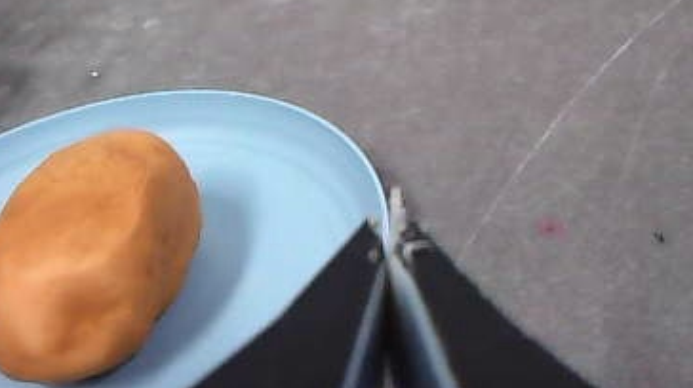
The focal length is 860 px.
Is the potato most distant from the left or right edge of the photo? right
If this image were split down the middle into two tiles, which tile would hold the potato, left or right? left
